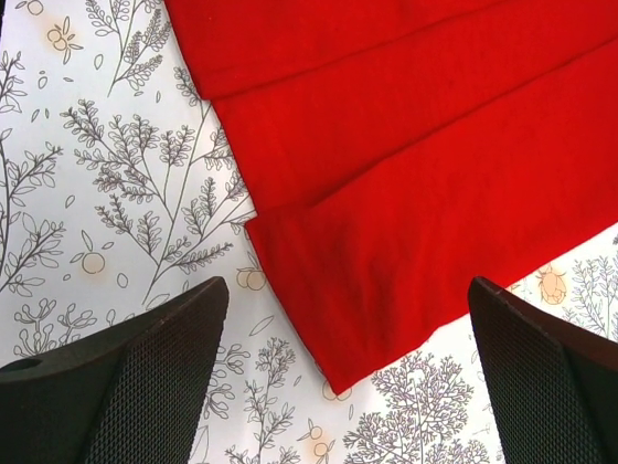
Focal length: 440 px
Which way is the red cloth seen at (432, 143) from the gripper, left or right?
Should be right.

How far must the end effector move forward until its tips are level with the red cloth seen at (432, 143)? Report lengths in cm.
Looks like 9.4cm.

